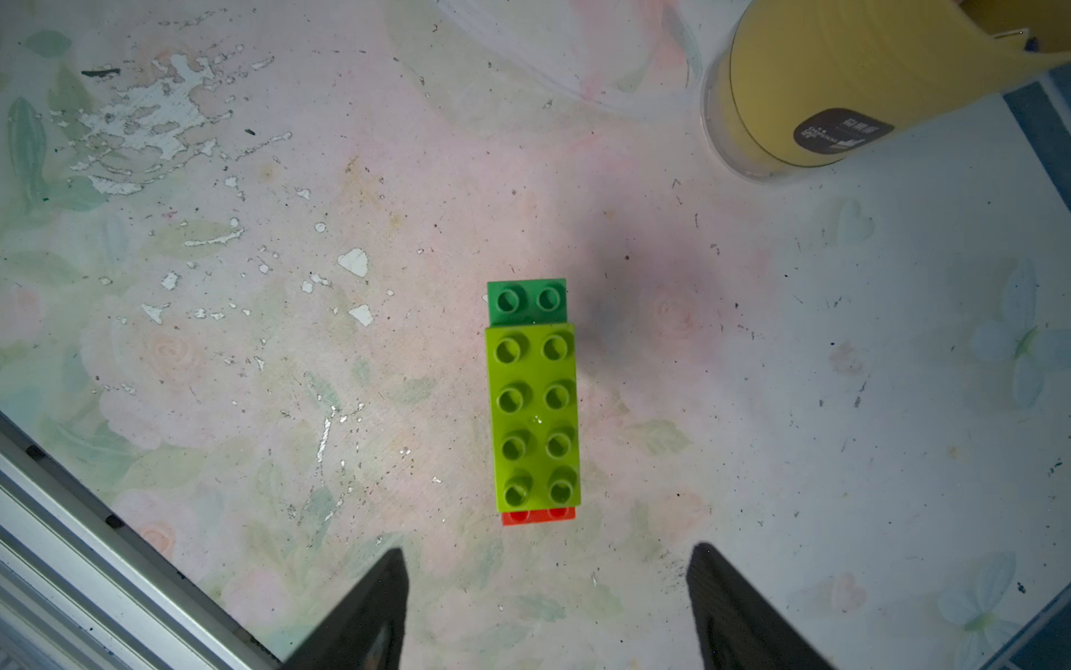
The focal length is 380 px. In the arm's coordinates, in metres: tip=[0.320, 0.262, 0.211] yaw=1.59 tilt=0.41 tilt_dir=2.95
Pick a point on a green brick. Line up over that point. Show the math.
Green brick: at (526, 302)
Where the gripper would land: (532, 479)
Offset right in the picture ≈ -0.002 m
Offset up in the picture ≈ 0.063 m
Picture right, in the arm's axes = (cos(yaw), sin(yaw)) = (cos(1.59), sin(1.59)) = (-0.019, 1.000)
Picture up, in the arm's axes = (-sin(yaw), cos(yaw)) = (-1.000, -0.019)
Move = offset right × picture right + offset up × picture up = -0.002 × (-0.019, 1.000) + 0.063 × (-1.000, -0.019) = (-0.063, -0.003) m
Target = tip + move = (0.320, 0.262) + (-0.063, -0.003) = (0.257, 0.259) m
Distance to move = √((-0.063)² + (-0.003)²) = 0.063 m
Already lined up (within 0.02 m)? 0.063 ≥ 0.02, so no
